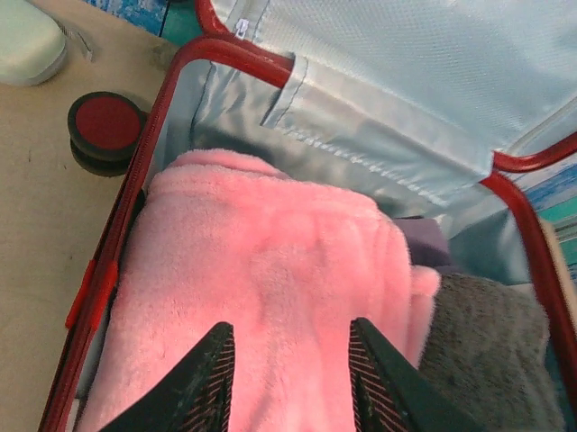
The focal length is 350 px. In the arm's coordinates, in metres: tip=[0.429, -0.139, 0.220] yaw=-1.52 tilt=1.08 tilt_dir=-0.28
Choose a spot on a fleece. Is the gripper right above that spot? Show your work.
Fleece: pixel (271, 261)
Going straight down, the gripper lands at: (144, 386)
Error right in the image ≈ 0.036 m
Error up in the image ≈ 0.059 m
Image right, in the arm's axes = (cos(yaw), sin(yaw)) = (cos(-1.52), sin(-1.52)) = (0.051, -0.999)
Image up, in the arm's axes = (-sin(yaw), cos(yaw)) = (0.999, 0.051)
Move = error right × image right + error up × image up = 0.036 × (0.051, -0.999) + 0.059 × (0.999, 0.051) = (0.061, -0.033) m
Goal = tip + move = (0.429, -0.139) + (0.061, -0.033) = (0.490, -0.172) m
Length of the move = √(0.061² + (-0.033)²) = 0.069 m
Lined up (within 0.02 m)? 0.069 ≥ 0.02, so no
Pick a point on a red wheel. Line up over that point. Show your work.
Red wheel: pixel (106, 126)
Going straight down, the gripper lands at: (144, 386)
Error right in the image ≈ -0.070 m
Error up in the image ≈ 0.175 m
Image right, in the arm's axes = (cos(yaw), sin(yaw)) = (cos(-1.52), sin(-1.52)) = (0.051, -0.999)
Image up, in the arm's axes = (-sin(yaw), cos(yaw)) = (0.999, 0.051)
Move = error right × image right + error up × image up = -0.070 × (0.051, -0.999) + 0.175 × (0.999, 0.051) = (0.171, 0.079) m
Goal = tip + move = (0.429, -0.139) + (0.171, 0.079) = (0.600, -0.060) m
Length of the move = √(0.171² + 0.079²) = 0.188 m
Lined up before moving (within 0.02 m)? 0.188 ≥ 0.02, so no
